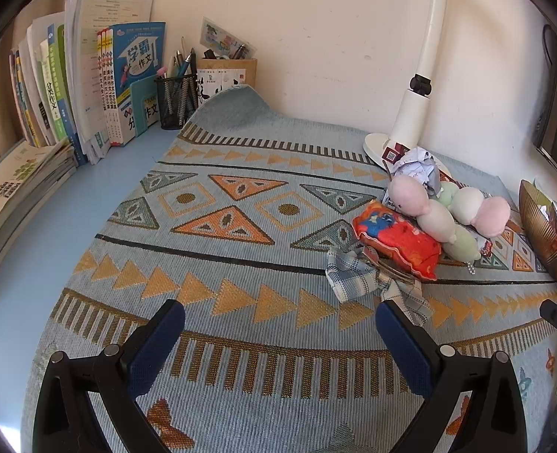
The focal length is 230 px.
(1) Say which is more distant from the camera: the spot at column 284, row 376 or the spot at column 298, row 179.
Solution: The spot at column 298, row 179
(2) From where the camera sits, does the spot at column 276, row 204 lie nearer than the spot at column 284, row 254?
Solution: No
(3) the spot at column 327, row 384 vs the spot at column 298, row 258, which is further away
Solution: The spot at column 298, row 258
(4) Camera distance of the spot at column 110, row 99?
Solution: 0.240 meters
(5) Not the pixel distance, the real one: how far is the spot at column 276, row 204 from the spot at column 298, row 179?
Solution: 0.053 meters
